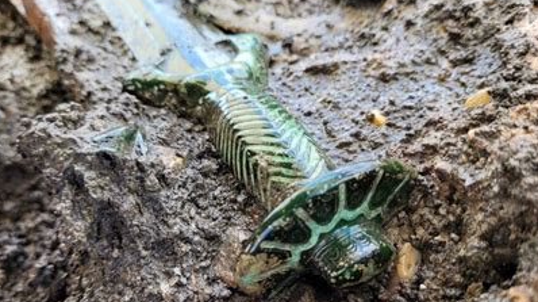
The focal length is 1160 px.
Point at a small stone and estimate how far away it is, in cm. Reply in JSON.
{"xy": [407, 262], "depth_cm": 47.3}
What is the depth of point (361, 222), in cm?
46.9
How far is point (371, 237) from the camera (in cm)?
46.3
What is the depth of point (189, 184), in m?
0.53
